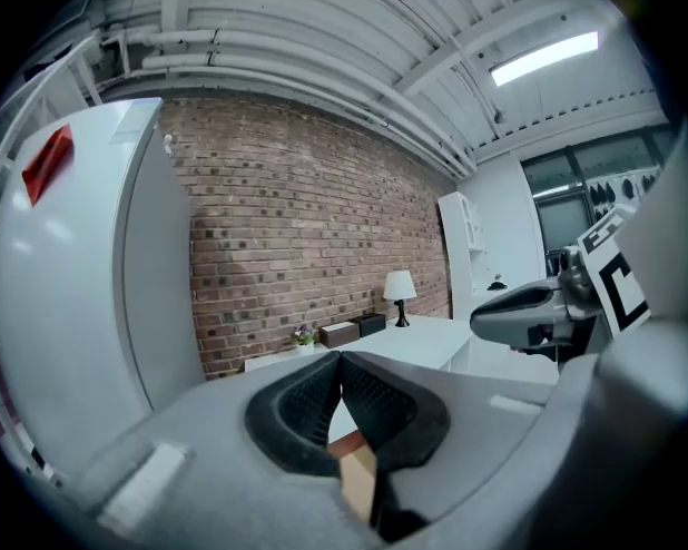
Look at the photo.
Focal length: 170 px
| sensor-to-surface at (474, 362) distance (meters) | 1.197 |
| nearer to lens (the surface at (217, 297) / the surface at (377, 395)) | surface at (377, 395) |
| closer: the surface at (334, 244) or the surface at (423, 293) | surface at (334, 244) |
| depth to the surface at (488, 354) (meters) | 1.282 |
| the surface at (402, 264) range from camera (meters) | 1.418 |
| distance the surface at (377, 395) to the surface at (423, 293) (meters) | 1.688 |
